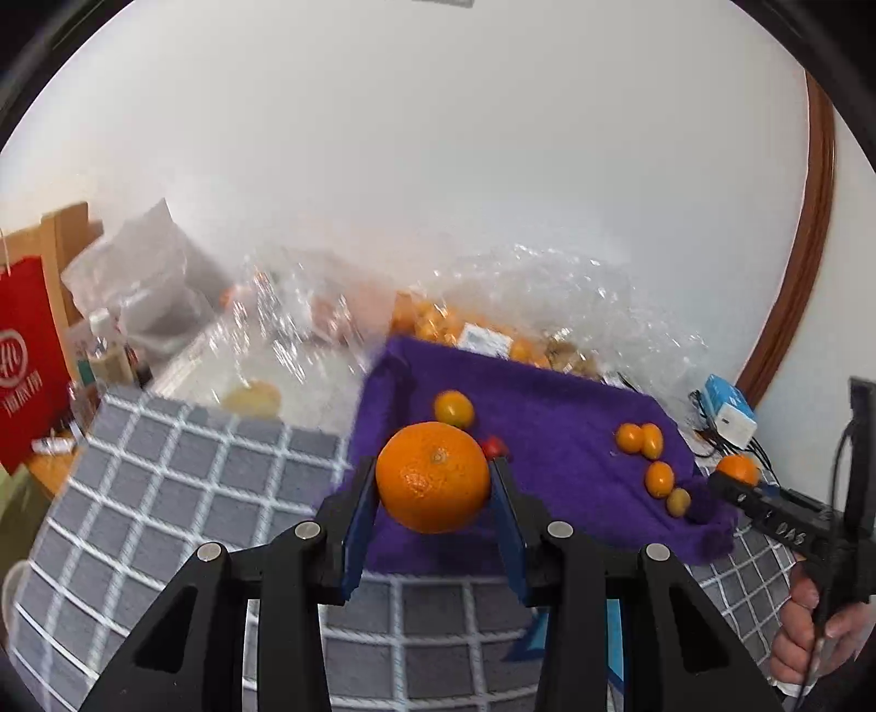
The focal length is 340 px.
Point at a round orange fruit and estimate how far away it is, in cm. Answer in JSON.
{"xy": [433, 473], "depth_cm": 10.0}
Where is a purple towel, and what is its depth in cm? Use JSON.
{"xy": [558, 424], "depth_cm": 32.3}
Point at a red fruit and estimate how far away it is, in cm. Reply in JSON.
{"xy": [494, 448], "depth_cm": 24.8}
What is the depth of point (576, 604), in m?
0.051
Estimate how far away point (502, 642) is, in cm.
14.6
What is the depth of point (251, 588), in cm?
6.2
